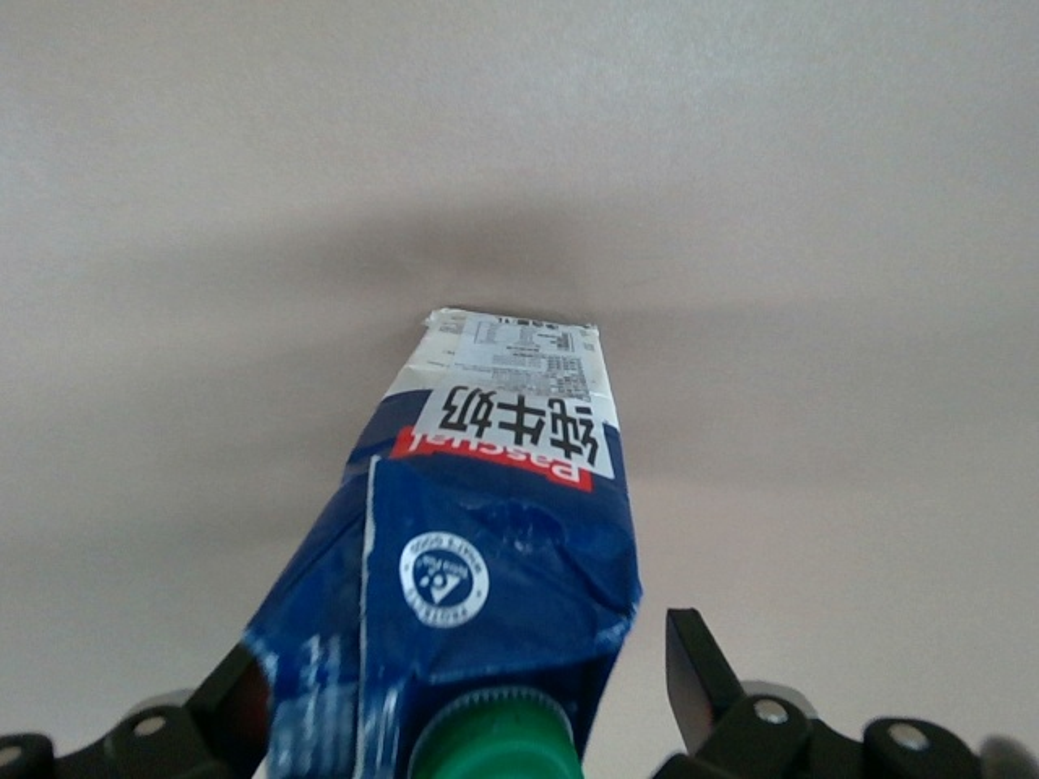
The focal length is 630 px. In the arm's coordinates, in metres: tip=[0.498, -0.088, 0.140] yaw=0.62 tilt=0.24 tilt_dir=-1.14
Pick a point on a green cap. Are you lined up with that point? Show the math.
Green cap: pixel (499, 731)
Where the gripper would land: (510, 415)
Gap right in the image ≈ 0.008 m
Gap up in the image ≈ 0.021 m, after correcting for the viewing angle (in raw pixels, the point is below the landing spot)
Image right, in the arm's axes = (cos(yaw), sin(yaw)) = (cos(0.62), sin(0.62)) = (0.814, 0.581)
Image up, in the arm's axes = (-sin(yaw), cos(yaw)) = (-0.581, 0.814)
Move = gap right × image right + gap up × image up = 0.008 × (0.814, 0.581) + 0.021 × (-0.581, 0.814) = (-0.006, 0.022) m
Target = tip + move = (0.498, -0.088) + (-0.006, 0.022) = (0.492, -0.066) m
Distance to move = √((-0.006)² + 0.022²) = 0.023 m
Lined up (within 0.02 m)? 0.023 ≥ 0.02, so no
